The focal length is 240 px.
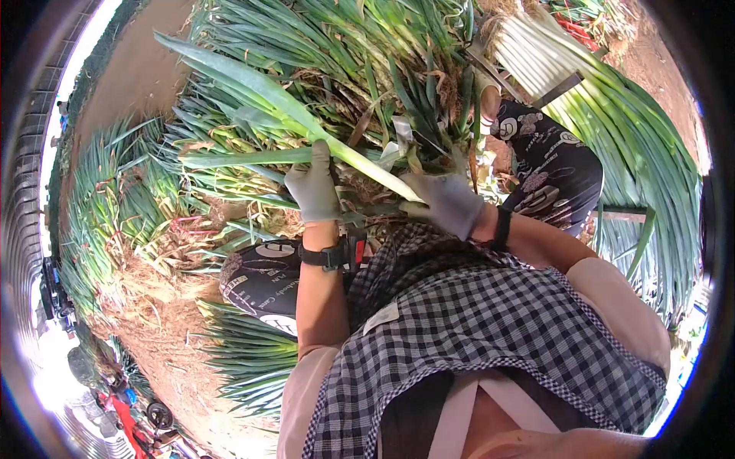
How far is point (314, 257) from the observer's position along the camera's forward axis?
13.35 inches

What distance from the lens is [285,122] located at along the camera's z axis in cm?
31.8

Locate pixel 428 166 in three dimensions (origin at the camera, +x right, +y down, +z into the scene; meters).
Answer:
(0.176, -0.161, 0.580)

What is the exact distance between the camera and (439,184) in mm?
308

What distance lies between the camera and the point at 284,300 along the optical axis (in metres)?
0.386

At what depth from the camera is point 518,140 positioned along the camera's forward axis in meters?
0.451

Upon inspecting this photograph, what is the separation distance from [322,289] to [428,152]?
453mm

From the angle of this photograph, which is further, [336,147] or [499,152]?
[499,152]

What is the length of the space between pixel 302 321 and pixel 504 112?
2.225 feet

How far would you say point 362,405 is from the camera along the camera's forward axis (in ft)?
0.526

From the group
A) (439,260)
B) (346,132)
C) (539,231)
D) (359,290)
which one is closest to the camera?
(539,231)

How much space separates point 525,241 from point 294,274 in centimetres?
38.1

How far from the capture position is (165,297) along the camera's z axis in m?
1.038

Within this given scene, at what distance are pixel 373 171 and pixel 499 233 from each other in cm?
24.9

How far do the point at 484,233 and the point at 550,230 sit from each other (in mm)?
114

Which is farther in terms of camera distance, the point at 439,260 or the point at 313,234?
the point at 439,260

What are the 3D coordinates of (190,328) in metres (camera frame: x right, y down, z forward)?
(-0.996, 0.584, 1.012)

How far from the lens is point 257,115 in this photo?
35.1 cm

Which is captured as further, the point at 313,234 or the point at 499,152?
the point at 499,152

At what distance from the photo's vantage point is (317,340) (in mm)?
344

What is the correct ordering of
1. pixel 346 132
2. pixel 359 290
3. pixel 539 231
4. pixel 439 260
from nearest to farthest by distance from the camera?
pixel 539 231 < pixel 439 260 < pixel 359 290 < pixel 346 132

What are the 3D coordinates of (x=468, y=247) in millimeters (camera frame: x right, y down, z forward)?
(183, 32, 371)

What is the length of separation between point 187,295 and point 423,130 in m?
1.119
